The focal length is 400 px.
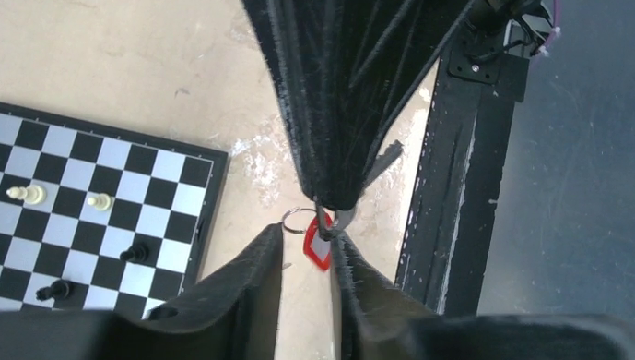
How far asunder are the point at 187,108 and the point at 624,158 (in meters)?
0.607

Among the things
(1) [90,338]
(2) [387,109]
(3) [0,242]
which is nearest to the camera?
(1) [90,338]

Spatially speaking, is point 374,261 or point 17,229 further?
point 17,229

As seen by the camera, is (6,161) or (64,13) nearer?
(6,161)

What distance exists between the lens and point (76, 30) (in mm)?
543

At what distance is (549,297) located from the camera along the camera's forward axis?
20.20 inches

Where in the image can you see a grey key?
(383,162)

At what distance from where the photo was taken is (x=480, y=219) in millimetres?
520

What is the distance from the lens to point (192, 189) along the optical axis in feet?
1.646

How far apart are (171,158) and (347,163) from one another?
43.8cm

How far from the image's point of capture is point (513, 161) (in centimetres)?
53.2

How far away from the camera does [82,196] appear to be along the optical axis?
49.7 centimetres

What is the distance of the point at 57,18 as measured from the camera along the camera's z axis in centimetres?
54.4

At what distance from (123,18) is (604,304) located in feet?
2.483

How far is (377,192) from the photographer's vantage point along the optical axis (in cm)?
52.9

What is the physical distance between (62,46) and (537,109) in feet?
2.175

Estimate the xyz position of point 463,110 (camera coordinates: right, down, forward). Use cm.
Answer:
(20.1, -9.6, 53.8)

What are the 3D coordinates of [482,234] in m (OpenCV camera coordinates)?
(0.218, 0.072, 0.518)

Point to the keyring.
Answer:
(298, 215)
